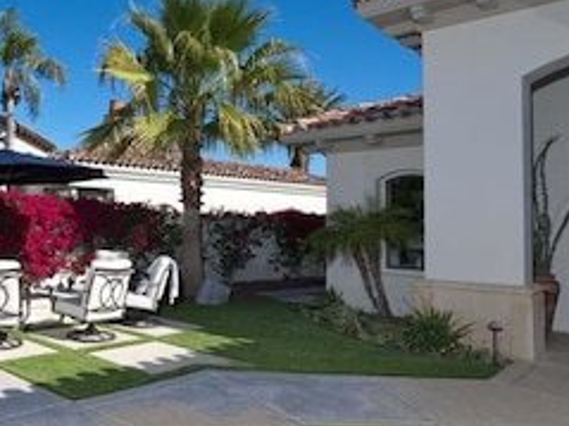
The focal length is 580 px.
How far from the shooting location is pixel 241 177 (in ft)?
82.3

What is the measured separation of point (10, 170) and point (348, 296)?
7.23m

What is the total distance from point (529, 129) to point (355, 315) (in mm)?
3695

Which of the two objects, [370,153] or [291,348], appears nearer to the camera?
[291,348]

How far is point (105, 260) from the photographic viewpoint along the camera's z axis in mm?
7985

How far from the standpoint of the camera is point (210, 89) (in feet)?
36.7

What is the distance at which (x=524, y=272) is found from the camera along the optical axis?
8.81m

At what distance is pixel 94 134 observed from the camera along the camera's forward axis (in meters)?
11.0

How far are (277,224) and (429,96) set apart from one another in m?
9.15

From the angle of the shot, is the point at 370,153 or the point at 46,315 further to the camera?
the point at 370,153

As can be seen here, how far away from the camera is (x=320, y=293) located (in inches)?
579

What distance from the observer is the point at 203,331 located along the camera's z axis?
917 centimetres

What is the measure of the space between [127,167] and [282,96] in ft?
32.6

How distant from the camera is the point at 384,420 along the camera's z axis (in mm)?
5677

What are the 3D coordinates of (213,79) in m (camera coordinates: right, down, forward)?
(-1.49, -2.57, 11.17)

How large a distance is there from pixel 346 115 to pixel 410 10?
2.78 metres

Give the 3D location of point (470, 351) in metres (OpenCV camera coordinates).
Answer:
(2.16, 1.79, 8.73)

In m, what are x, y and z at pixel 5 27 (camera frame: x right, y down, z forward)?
(-9.75, -6.66, 18.34)

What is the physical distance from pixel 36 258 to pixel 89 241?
186cm

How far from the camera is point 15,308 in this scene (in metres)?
6.94
